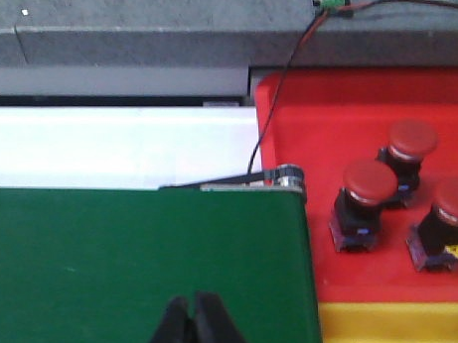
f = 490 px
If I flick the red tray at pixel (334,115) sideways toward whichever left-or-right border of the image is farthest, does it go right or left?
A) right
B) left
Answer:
B
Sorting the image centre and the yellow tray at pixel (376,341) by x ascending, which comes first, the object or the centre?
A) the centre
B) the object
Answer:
A
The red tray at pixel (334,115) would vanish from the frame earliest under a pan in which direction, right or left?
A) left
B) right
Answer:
A
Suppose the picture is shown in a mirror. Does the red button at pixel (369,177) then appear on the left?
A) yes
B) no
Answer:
A
